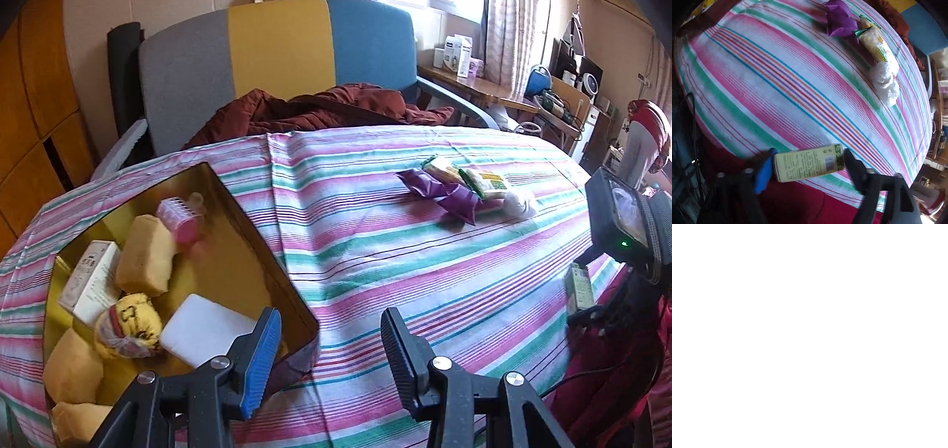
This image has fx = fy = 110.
Question: What is the depth value of the pale green box seen at 809,163 (centimeters)? Digits only.
Answer: 9.9

Question: What's the camera's distance to the white plastic wad seen at 885,84 (centimeters)? Digits only.
Answer: 11.9

Question: distance the surface at 802,107 and the red cloth seen at 803,201
[centimeters] Digits only.
Answer: 11.1

Question: Which one is more in the foreground, the surface at 777,171 or the surface at 788,106?
Answer: surface at 777,171

Question: Hey, which is nearer the camera, the surface at 838,102 or the red cloth seen at 803,201?
Answer: red cloth seen at 803,201

Question: I need to know if the yellow snack pack seen at 877,46 is closer than 20 cm to the camera. True or false?
Answer: True

Question: Judging from the image, how far is the pale green box seen at 809,163 from the yellow snack pack seen at 877,46 (centimeters)? Digits only.
Answer: 18.8

Question: What depth would a depth sensor at the camera report for the surface at 764,123 (centimeters)? Digits only.
Answer: 11.7

